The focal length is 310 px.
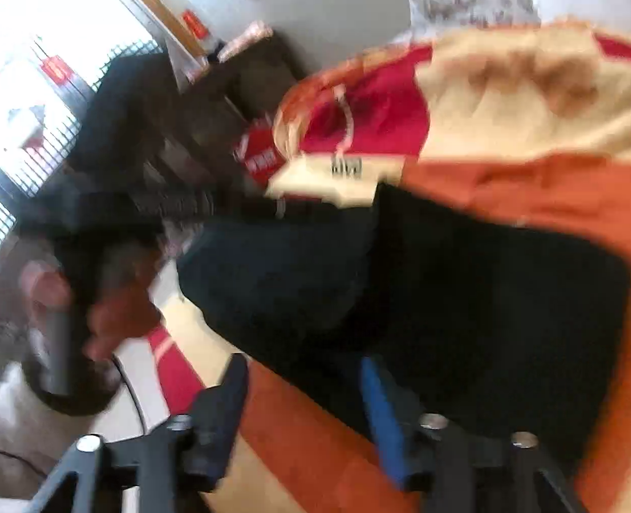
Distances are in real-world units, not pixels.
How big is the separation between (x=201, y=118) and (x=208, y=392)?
156.5 centimetres

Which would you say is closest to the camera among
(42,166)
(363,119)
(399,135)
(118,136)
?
(118,136)

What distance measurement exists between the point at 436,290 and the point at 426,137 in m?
0.211

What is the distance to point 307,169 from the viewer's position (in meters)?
0.410

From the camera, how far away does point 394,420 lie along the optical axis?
0.075 m

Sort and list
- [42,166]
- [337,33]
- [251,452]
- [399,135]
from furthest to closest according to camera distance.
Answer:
[42,166]
[337,33]
[399,135]
[251,452]

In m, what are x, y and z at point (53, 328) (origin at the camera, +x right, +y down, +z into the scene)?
(-0.128, 0.032, 0.110)

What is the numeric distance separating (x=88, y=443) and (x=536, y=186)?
279 mm

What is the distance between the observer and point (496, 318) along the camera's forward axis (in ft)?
0.450

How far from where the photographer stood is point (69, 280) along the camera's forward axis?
109mm

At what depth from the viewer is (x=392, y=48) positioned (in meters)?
0.597

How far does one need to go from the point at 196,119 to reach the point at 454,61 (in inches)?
54.65

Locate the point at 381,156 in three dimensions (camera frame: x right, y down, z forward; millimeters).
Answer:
(74, -113, 333)

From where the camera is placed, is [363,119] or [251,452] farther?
[363,119]

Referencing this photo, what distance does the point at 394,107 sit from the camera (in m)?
0.341

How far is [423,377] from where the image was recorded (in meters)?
0.139

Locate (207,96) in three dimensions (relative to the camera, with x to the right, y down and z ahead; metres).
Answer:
(-0.520, -0.810, 1.350)

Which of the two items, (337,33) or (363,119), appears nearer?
(363,119)

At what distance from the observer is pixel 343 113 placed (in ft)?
1.343

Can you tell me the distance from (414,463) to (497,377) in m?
0.083

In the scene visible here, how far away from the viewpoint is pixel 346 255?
0.212 m

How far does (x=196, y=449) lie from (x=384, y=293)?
0.129 meters

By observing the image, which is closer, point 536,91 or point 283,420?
point 283,420
